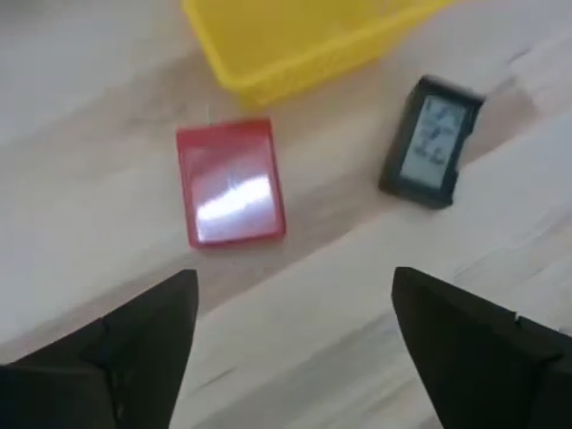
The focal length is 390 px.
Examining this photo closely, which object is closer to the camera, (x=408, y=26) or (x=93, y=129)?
(x=408, y=26)

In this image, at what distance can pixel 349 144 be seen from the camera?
212 mm

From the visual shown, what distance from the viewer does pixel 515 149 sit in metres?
0.219

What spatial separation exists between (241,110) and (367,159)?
0.241 feet

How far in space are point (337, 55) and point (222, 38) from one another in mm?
75

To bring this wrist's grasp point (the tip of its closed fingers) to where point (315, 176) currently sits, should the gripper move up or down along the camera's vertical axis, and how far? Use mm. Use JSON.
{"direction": "up", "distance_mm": 40}

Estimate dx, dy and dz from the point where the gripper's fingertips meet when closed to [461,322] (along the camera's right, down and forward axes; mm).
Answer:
(30, 1, -32)

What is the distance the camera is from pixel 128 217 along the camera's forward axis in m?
0.196

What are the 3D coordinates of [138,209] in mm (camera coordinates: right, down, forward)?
(-77, -3, 197)

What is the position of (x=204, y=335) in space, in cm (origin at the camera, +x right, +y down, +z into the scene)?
(-4.1, 6.0, 18.9)

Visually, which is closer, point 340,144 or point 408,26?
point 408,26

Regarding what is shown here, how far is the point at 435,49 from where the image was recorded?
22.6cm

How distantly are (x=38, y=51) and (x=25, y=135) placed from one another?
0.049 m

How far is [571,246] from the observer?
0.212 meters

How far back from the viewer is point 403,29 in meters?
0.178

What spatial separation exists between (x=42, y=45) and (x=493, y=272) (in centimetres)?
27.5

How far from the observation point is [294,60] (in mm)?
158

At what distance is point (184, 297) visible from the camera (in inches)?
3.46

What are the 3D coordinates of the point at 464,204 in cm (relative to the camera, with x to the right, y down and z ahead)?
(9.5, -0.5, 21.2)

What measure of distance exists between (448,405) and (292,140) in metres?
0.154

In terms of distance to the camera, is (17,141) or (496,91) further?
(496,91)

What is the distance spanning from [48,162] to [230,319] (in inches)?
5.00

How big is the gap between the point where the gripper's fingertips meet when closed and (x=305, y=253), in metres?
0.091

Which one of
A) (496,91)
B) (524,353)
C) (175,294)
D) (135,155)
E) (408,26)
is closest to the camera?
(524,353)

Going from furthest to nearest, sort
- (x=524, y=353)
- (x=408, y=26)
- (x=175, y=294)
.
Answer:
(x=408, y=26) > (x=175, y=294) > (x=524, y=353)

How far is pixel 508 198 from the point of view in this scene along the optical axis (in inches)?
8.44

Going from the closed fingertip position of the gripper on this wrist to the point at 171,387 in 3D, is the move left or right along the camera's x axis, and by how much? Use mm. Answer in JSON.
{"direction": "left", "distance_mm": 30}
